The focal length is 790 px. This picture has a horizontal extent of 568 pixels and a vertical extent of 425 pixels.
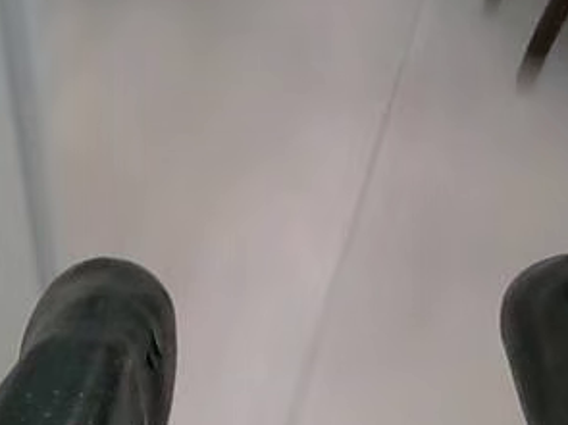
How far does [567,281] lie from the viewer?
0.310 ft

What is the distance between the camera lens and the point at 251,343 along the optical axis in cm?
92.2

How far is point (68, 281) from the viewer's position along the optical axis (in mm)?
99

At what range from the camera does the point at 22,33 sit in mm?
309

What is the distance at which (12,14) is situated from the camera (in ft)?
0.983

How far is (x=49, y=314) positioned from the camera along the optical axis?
8.6cm

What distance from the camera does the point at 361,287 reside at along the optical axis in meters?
1.007
